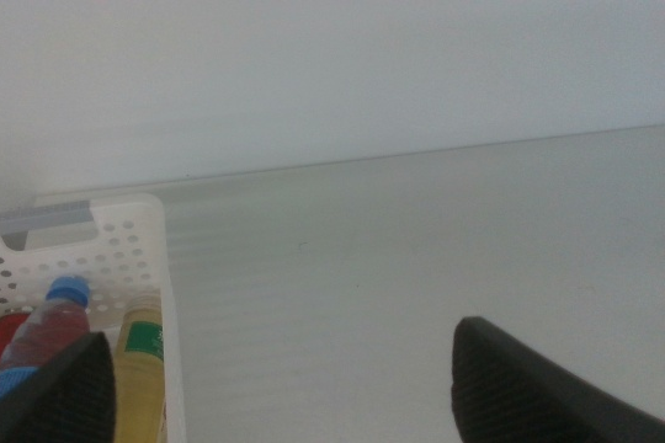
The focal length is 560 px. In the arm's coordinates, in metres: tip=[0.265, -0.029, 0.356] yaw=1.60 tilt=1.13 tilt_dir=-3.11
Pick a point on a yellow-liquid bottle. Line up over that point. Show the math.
Yellow-liquid bottle: pixel (138, 362)
Spot straight below the gripper: below the picture
Error right in the picture: about -0.110 m
Error up in the picture: about 0.157 m
Picture right, in the arm's axes = (cos(yaw), sin(yaw)) = (cos(1.60), sin(1.60)) = (-0.029, 1.000)
Picture up, in the arm's axes = (-sin(yaw), cos(yaw)) = (-1.000, -0.029)
Move = error right * picture right + error up * picture up = -0.110 * (-0.029, 1.000) + 0.157 * (-1.000, -0.029) = (-0.154, -0.115) m
Target = tip + move = (0.265, -0.029) + (-0.154, -0.115) = (0.111, -0.144) m
Distance to move = sqrt((-0.154)^2 + (-0.115)^2) = 0.192 m
Lined up before the move (within 0.02 m)? 0.192 >= 0.02, so no
